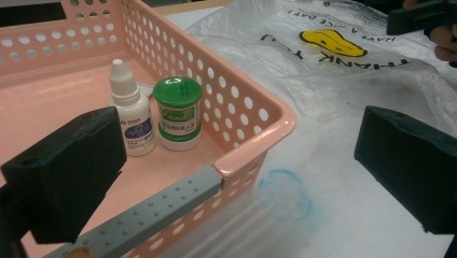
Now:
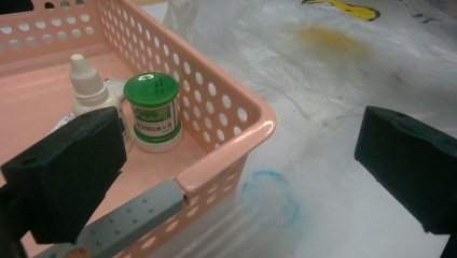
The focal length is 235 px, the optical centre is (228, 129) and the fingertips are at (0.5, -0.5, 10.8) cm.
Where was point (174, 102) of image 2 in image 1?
[197, 104]
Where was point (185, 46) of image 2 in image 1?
[210, 53]
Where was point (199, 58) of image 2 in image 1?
[223, 63]
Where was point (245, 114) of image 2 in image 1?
[266, 114]
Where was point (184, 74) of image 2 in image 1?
[207, 78]
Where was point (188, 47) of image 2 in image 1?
[212, 54]
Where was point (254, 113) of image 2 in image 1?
[275, 113]
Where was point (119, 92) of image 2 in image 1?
[146, 95]
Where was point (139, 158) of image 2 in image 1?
[162, 156]
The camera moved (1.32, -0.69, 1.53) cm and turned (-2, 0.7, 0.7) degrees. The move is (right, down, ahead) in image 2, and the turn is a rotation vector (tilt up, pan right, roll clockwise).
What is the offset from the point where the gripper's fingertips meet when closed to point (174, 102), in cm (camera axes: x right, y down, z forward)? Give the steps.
In image 1: (197, 104)
Lens distortion: small
With the camera's turn undone = (197, 104) rotated by (2, -0.7, -0.7) degrees = (194, 96)
Parallax in x = 194 - 174 = 20 px
Pixels from centre = 194 - 228 = -34 px
Depth = (focal length · move right - pixels from centre · move ahead) / parallax = (235 · 1.32 - (-34) · 1.53) / 20 = (310.2 - (-52.02)) / 20 = 362.22 / 20 = 18.1 cm
Right of the camera = (x - centre x) · depth / focal length = (174 - 228) · 18.1 / 235 = -4.2 cm
Down from the camera = (y - centre y) · depth / focal length = (102 - 129) · 18.1 / 235 = -2.1 cm
From the fingertips = (right, down, depth) - fingertips = (-4.2, -2.1, 18.1) - (0.5, -0.5, 10.8) = (-4.7, -1.6, 7.3) cm
Between the fingers? no
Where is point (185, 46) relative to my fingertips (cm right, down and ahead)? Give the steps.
In image 1: (210, 53)
Lens distortion: small
With the camera's turn undone = (210, 53) rotated by (2, -0.7, -0.7) degrees = (206, 44)
Parallax in x = 206 - 185 = 21 px
Pixels from centre = 206 - 228 = -22 px
Depth = (focal length · move right - pixels from centre · move ahead) / parallax = (235 · 1.32 - (-22) · 1.53) / 21 = (310.2 - (-33.66)) / 21 = 343.86 / 21 = 16.4 cm
Right of the camera = (x - centre x) · depth / focal length = (185 - 228) · 16.4 / 235 = -3.0 cm
Down from the camera = (y - centre y) · depth / focal length = (46 - 129) · 16.4 / 235 = -5.8 cm
From the fingertips = (right, down, depth) - fingertips = (-3.0, -5.8, 16.4) - (0.5, -0.5, 10.8) = (-3.5, -5.3, 5.6) cm
Between the fingers? no
